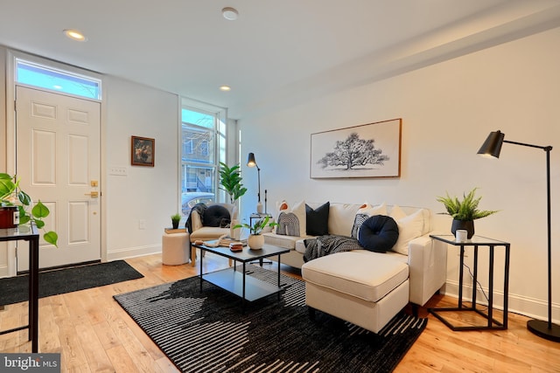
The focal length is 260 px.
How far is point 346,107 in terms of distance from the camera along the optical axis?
3512 mm

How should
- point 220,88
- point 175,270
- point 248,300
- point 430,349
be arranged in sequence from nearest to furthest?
point 430,349 < point 248,300 < point 175,270 < point 220,88

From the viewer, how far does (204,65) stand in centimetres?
322

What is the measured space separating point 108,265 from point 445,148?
4227 mm

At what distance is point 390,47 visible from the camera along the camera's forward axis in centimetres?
275

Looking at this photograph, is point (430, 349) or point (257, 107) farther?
point (257, 107)

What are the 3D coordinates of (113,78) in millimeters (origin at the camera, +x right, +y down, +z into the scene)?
(-2312, -1505, 3645)

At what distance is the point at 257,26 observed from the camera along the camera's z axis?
95.3 inches

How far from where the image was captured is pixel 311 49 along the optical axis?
110 inches

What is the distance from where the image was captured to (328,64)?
3.13 meters

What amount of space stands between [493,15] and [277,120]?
2.84m

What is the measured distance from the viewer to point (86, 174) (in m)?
3.47

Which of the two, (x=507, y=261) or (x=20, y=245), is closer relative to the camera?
(x=507, y=261)

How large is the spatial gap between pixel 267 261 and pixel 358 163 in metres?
1.81

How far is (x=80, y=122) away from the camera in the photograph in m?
3.42

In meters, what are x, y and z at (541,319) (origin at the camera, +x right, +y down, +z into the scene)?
(2.15, 1.10, 2.17)

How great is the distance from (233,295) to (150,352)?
92 cm

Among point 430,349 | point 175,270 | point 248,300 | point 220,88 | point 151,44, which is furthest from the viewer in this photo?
point 220,88

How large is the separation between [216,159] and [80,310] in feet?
10.6

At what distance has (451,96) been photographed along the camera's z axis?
265 centimetres

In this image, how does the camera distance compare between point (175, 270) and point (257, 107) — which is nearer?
point (175, 270)

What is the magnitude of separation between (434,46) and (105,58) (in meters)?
3.58

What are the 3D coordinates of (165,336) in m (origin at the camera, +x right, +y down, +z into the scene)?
(-0.79, 1.04, 1.81)
